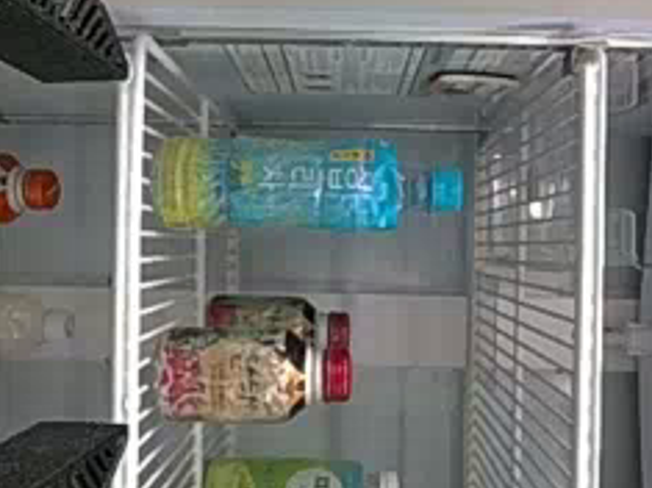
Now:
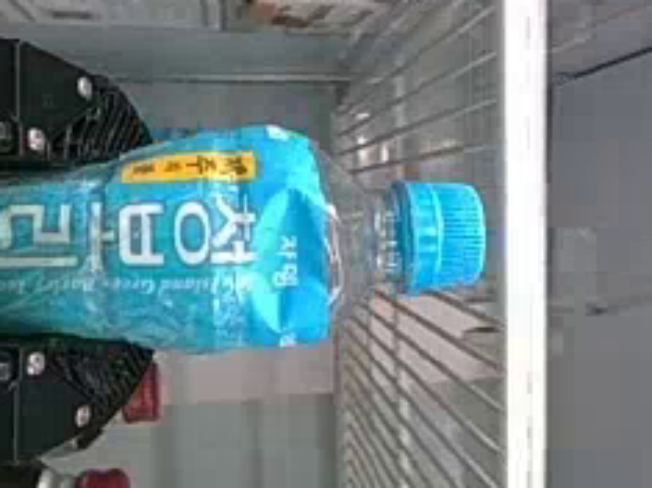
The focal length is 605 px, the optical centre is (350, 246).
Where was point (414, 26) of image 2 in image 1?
[537, 94]
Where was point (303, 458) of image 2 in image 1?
[438, 418]
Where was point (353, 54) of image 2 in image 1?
[494, 112]
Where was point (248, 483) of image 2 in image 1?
[394, 433]
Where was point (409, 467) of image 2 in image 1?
[522, 395]
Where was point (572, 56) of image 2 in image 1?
out of view
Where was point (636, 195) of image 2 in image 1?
out of view
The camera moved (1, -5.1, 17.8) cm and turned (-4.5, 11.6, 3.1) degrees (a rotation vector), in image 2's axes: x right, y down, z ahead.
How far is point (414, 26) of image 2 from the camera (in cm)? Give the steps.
Same point in image 1: (537, 94)
Lens distortion: small
Corrected for the turn = (537, 94) rotated by (4.5, -11.6, -3.1) degrees = (402, 43)
Disparity in y = 43 - 26 = 17 px
Pixels from centre = 43 - 246 = -203 px
Depth = (focal length * move down - pixels from centre * move ahead) / disparity = (605 * (-5.1) - (-203) * 17.8) / 17 = (-3085.5 - (-3613.4)) / 17 = 527.9 / 17 = 31.1 cm
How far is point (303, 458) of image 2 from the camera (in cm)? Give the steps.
Same point in image 1: (438, 418)
Lens distortion: small
Corrected for the turn = (438, 418) rotated by (4.5, -11.6, -3.1) degrees = (322, 365)
Disparity in y = 365 - 458 = -93 px
Pixels from centre = 365 - 246 = 119 px
Depth = (focal length * move down - pixels from centre * move ahead) / disparity = (605 * (-5.1) - 119 * 17.8) / (-93) = (-3085.5 - 2118.2) / (-93) = -5203.7 / (-93) = 56.0 cm
